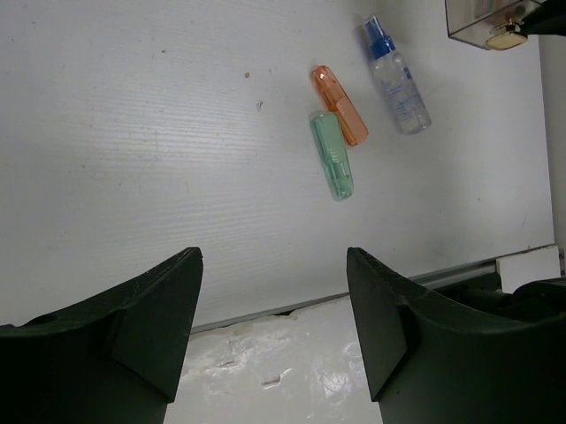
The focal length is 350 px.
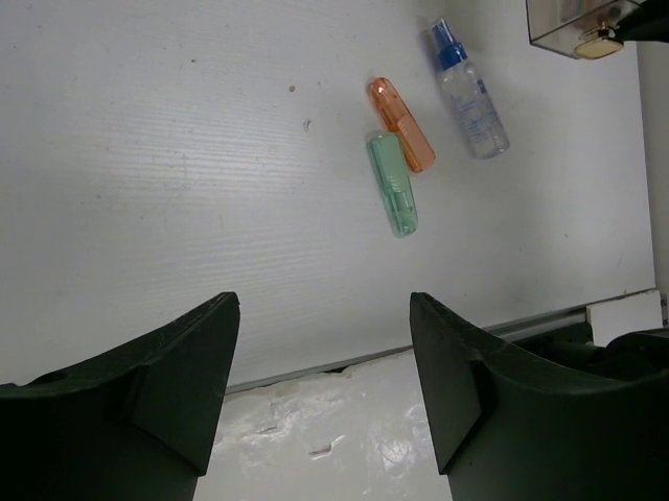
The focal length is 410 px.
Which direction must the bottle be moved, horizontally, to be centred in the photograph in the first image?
left

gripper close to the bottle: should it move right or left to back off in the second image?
left

